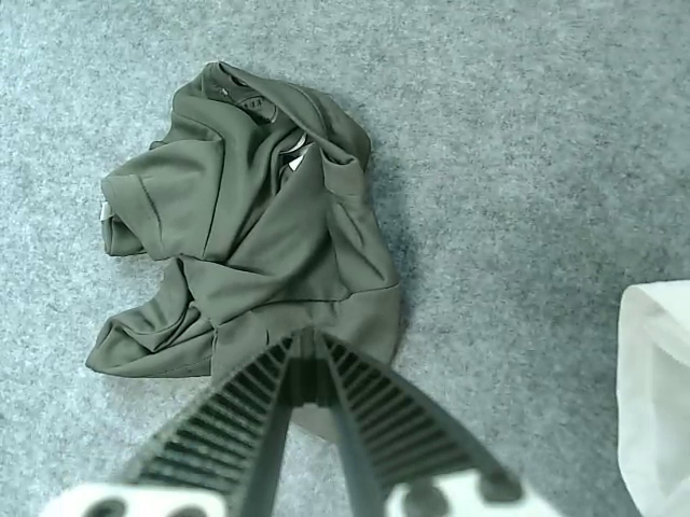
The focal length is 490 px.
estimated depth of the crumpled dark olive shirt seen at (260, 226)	11 in
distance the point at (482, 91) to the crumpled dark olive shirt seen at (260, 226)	7 in
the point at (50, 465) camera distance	13 in
